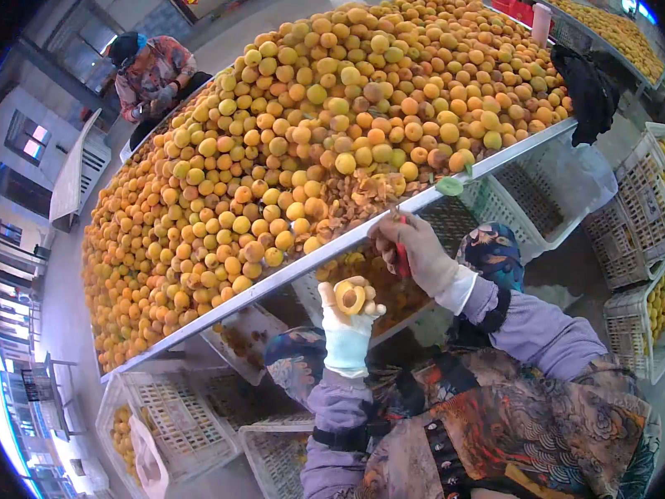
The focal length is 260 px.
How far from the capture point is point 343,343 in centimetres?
34.3

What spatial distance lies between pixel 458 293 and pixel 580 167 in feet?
2.332

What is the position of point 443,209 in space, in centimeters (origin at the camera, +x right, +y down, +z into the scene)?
(40.1, -14.8, 85.5)

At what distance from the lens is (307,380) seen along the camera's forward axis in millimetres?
397

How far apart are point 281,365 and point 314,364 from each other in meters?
0.058

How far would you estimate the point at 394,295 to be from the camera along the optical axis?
2.159 feet

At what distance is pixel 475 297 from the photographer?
287 mm

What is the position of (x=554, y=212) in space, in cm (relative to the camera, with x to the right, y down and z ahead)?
(85.4, -15.1, 69.5)

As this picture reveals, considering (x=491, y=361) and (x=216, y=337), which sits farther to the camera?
(x=216, y=337)

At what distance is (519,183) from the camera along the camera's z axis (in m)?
0.774

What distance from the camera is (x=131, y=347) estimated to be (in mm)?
523

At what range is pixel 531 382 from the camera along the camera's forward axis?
0.214m

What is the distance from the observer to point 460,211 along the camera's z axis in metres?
0.828

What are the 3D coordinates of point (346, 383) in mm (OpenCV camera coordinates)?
(19, 189, 326)

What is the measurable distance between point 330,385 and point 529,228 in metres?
0.598

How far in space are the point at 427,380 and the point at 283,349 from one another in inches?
9.64

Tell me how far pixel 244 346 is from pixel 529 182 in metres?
1.321

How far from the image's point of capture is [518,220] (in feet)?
1.810

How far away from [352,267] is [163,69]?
4.480 ft
